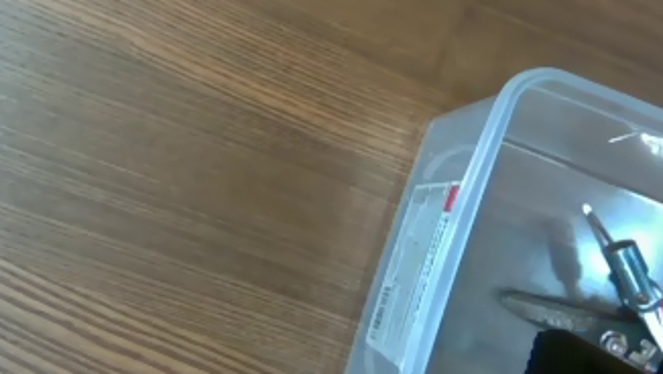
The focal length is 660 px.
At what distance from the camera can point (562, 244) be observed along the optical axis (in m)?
0.389

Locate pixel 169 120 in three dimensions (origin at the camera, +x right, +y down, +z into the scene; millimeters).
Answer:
(-84, -34, 332)

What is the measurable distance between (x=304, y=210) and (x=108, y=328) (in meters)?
0.116

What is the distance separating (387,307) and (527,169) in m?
0.120

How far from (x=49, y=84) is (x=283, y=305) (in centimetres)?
16.6

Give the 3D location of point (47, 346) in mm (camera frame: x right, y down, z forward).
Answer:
(-141, 80, 318)

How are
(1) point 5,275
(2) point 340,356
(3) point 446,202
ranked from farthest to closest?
(2) point 340,356, (1) point 5,275, (3) point 446,202

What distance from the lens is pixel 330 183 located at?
0.355 m

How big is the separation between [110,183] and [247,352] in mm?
111

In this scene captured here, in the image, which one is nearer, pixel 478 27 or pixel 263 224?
pixel 263 224

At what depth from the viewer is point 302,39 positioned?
35.0cm

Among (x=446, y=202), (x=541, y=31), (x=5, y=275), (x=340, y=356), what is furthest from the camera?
(x=541, y=31)

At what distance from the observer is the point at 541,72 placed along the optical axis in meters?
0.271

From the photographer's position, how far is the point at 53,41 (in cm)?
31.5

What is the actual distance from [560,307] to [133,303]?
0.229 meters

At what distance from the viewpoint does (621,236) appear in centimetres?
39.7

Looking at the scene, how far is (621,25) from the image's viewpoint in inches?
15.68

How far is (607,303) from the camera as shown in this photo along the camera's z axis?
1.299ft

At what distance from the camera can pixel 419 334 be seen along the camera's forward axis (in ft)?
0.871

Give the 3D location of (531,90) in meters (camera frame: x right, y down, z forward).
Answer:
(0.078, -0.039, 0.276)

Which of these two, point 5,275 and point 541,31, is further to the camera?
point 541,31

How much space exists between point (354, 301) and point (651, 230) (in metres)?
0.174

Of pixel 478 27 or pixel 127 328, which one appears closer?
pixel 127 328
